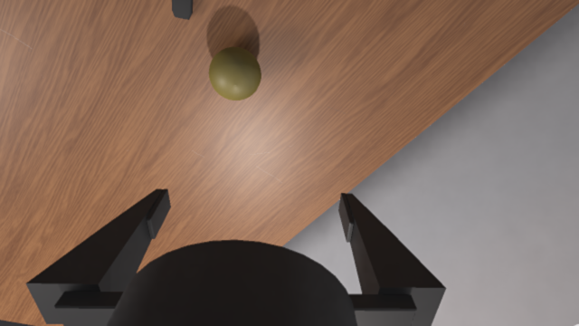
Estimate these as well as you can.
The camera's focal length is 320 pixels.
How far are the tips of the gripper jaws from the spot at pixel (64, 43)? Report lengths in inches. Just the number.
12.6
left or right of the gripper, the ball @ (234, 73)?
left
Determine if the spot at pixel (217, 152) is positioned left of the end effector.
Yes.
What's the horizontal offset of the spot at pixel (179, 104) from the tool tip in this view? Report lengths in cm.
left by 11.5
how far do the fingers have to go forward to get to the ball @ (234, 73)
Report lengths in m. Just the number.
0.199
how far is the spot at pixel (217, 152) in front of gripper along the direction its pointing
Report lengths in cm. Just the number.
27.5
